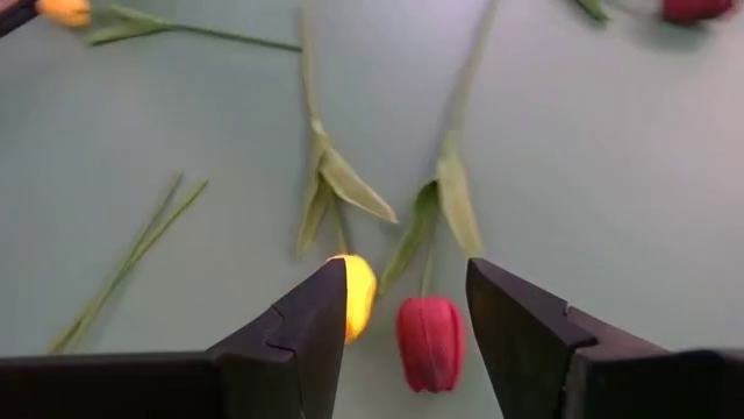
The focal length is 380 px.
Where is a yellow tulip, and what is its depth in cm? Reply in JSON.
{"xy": [356, 295], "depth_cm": 18.9}
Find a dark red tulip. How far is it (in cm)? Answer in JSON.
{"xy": [429, 341], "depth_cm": 17.5}
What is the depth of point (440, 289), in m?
0.212
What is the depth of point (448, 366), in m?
0.173
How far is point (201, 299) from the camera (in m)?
0.238
